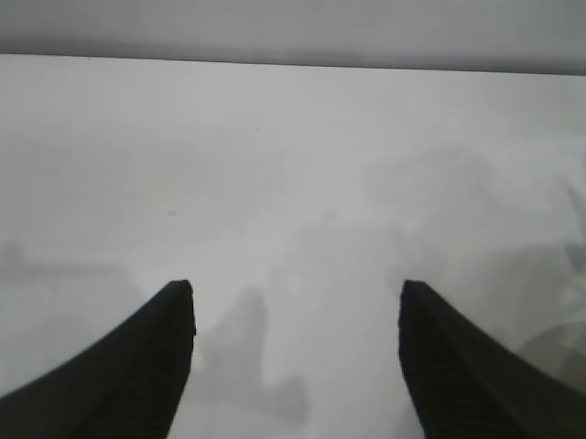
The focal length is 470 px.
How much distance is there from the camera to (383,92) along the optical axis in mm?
336

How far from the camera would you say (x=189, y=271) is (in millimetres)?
248

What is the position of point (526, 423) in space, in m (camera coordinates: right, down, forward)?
(0.031, 0.029, 0.065)

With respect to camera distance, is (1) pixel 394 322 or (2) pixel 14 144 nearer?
(2) pixel 14 144

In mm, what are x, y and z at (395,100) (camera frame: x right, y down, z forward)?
(68, -77, 338)

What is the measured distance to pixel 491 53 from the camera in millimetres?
377

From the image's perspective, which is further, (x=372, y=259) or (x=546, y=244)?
(x=546, y=244)

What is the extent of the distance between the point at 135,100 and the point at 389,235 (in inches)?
6.75

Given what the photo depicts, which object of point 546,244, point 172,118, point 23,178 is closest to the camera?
point 23,178

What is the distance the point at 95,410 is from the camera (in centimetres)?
6.7

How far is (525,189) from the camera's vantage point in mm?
351

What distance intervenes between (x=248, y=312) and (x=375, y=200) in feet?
0.36

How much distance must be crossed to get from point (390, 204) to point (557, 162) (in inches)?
6.34

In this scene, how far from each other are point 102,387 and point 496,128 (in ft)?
1.16

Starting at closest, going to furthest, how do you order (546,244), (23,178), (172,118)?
1. (23,178)
2. (172,118)
3. (546,244)

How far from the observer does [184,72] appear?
0.29 m

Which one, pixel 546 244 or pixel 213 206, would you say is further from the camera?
pixel 546 244

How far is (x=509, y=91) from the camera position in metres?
0.38

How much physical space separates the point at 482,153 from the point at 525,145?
1.71 inches

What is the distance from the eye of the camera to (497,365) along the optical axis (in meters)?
0.08

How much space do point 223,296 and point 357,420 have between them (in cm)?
9.7

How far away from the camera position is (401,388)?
26.7 cm

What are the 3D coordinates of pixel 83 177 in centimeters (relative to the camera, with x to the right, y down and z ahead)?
(-11.1, -1.5, 24.6)
